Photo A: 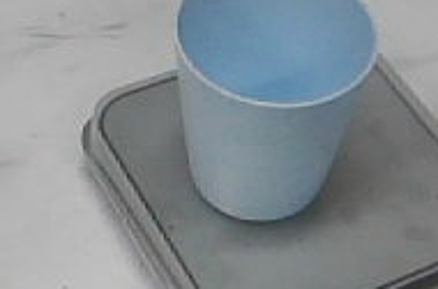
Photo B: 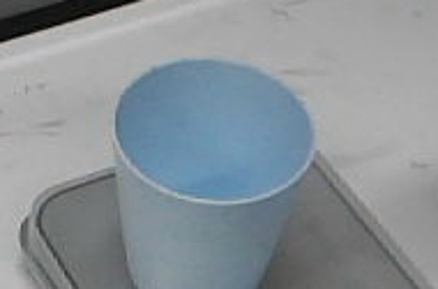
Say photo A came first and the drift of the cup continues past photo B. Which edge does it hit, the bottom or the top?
the bottom
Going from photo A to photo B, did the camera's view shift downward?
no
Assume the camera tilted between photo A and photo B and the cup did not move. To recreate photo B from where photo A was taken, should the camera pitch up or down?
up
